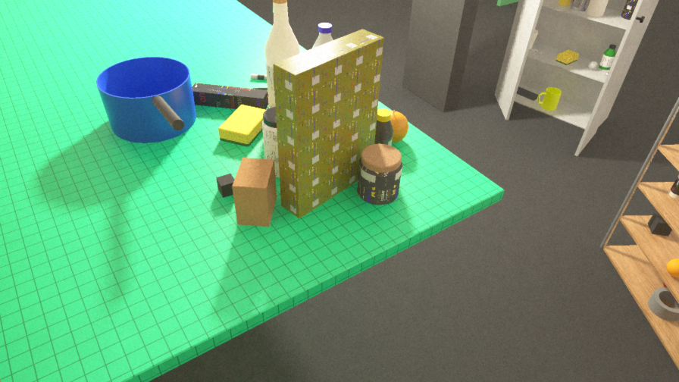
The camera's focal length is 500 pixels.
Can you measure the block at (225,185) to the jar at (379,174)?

It's about 0.299 m.

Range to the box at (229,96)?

1.219 m.

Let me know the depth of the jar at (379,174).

About 0.928 m.

